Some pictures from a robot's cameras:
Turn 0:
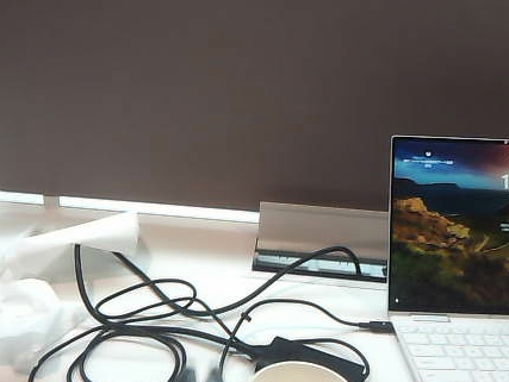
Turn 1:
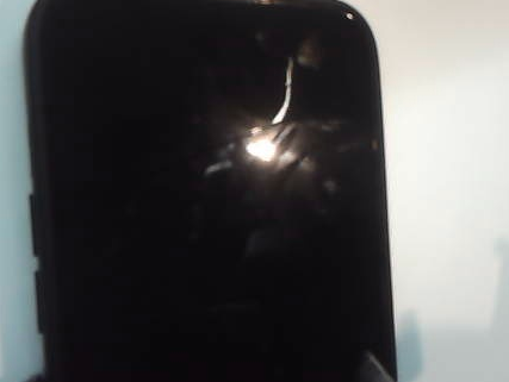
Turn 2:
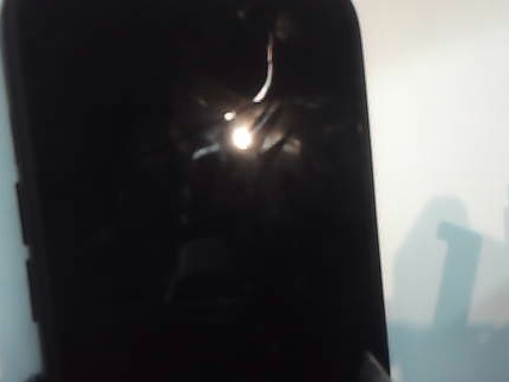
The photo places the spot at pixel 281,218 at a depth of 4.6 inches.
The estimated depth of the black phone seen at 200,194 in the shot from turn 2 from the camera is 4.2 inches.
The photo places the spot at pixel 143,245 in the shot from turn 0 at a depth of 28.7 inches.
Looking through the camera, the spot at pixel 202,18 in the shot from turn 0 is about 27.2 inches away.
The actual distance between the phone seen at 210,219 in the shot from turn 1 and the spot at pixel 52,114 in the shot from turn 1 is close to 1.4 inches.
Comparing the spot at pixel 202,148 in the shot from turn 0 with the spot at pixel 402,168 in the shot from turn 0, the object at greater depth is the spot at pixel 202,148 in the shot from turn 0.
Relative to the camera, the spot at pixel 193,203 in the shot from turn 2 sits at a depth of 4.2 inches.
